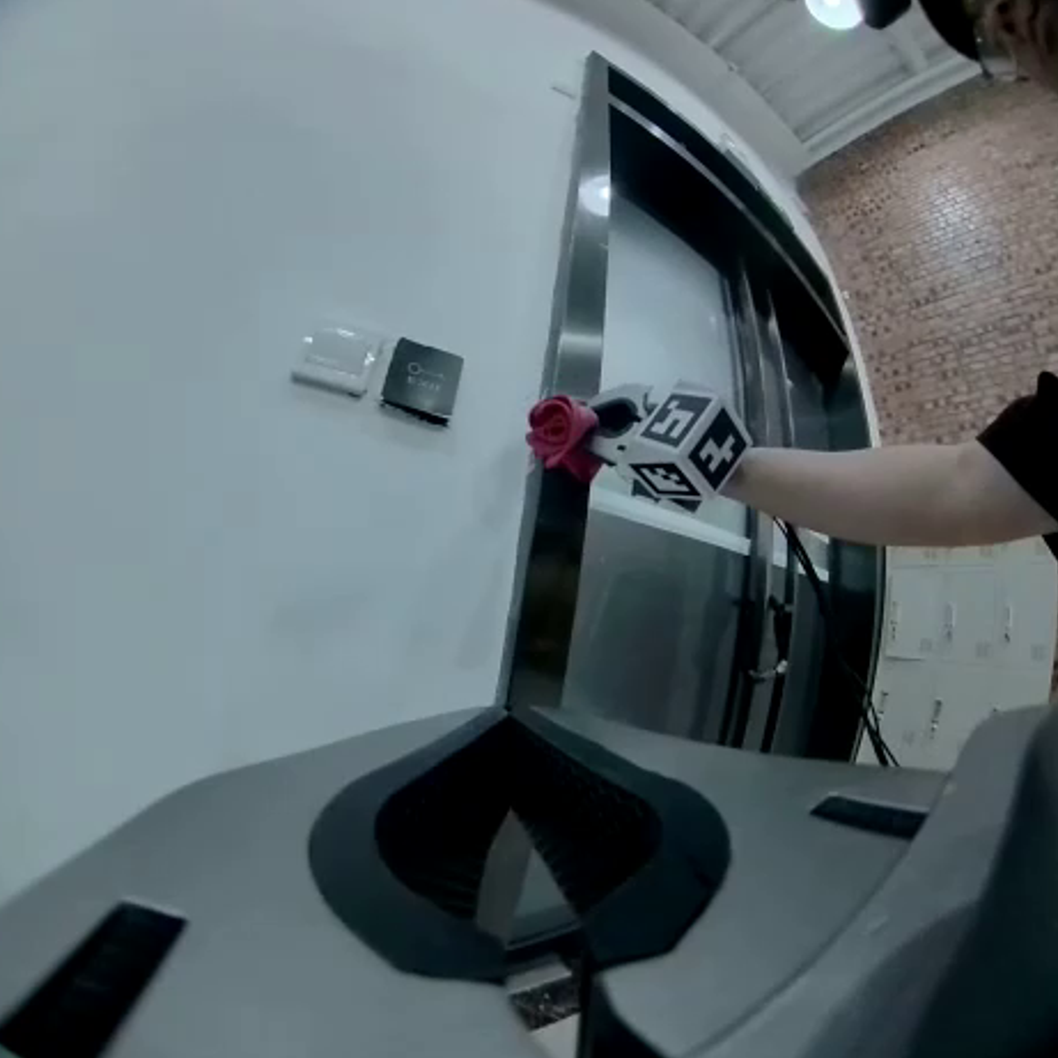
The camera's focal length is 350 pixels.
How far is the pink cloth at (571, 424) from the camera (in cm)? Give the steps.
Actual size ≈ 7.4 cm
Endpoints: (555, 466), (580, 402)
Size in the image = √((580 - 555)² + (466 - 402)²) = 69 px
Distance from the camera = focal length × actual size / size in the image = 350 × 7.4 / 69 = 37.5 cm
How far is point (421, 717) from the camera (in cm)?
35.4
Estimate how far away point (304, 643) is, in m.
0.313
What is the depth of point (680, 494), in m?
0.301
